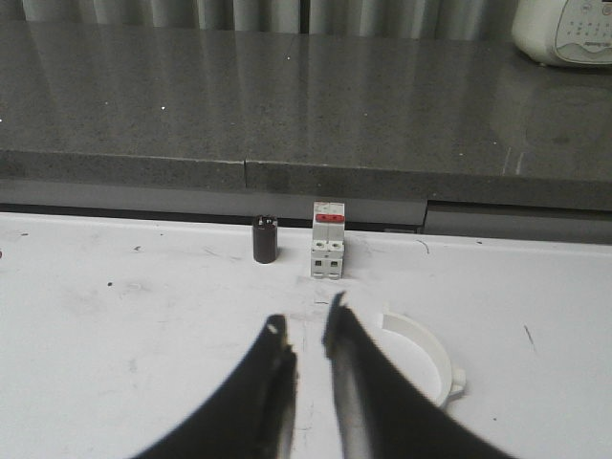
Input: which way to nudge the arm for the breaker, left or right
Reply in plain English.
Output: The answer is right.
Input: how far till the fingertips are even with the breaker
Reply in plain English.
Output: 37.0cm along the approach axis.
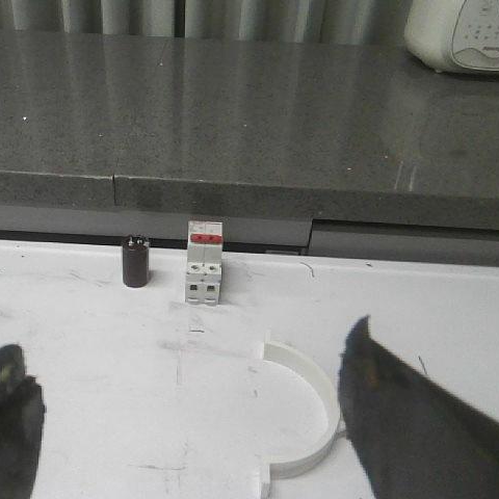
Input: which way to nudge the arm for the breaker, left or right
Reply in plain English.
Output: The answer is right.
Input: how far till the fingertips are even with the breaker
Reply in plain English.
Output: 37.2cm along the approach axis.
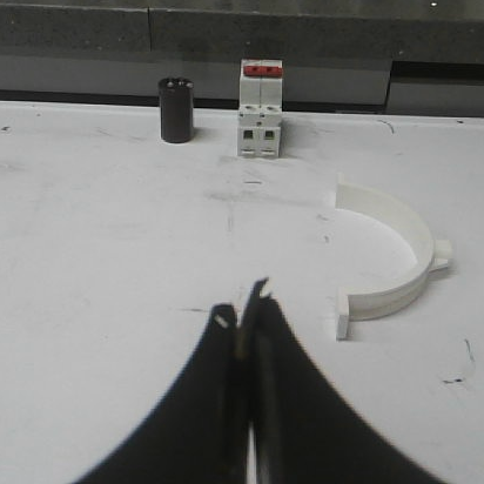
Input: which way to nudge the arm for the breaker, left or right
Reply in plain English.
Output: The answer is right.
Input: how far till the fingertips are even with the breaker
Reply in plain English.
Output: 37.6cm along the approach axis.
